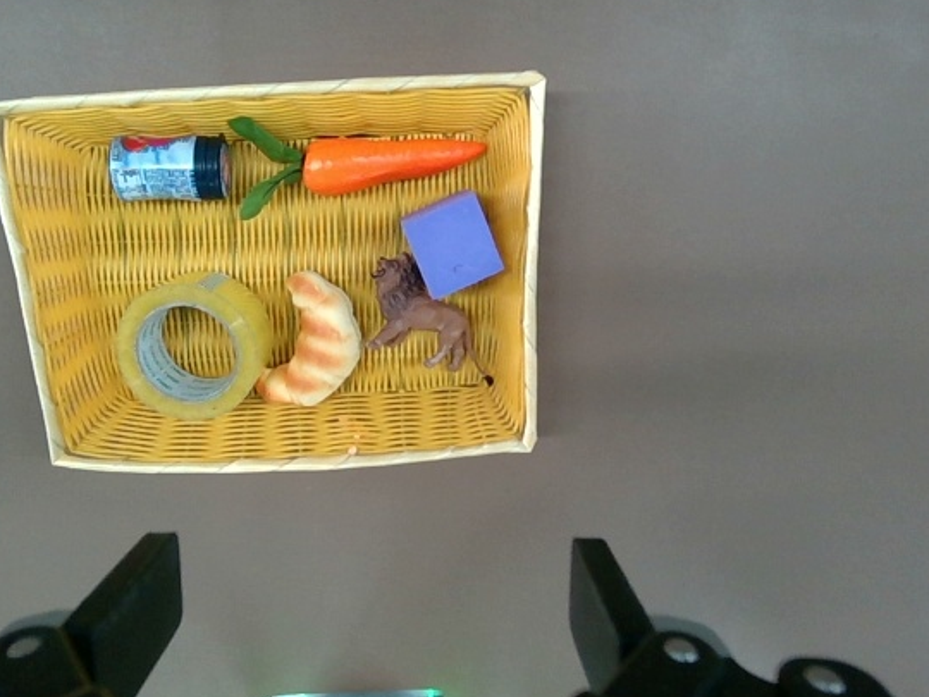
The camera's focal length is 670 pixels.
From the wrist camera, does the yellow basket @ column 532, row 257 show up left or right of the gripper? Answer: From what I can see, right.
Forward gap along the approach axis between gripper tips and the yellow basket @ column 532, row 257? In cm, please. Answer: Approximately 34.2 centimetres.
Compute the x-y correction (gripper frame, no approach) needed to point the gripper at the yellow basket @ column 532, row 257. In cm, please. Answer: Move the gripper 9.4 centimetres to the right and 6.0 centimetres up.
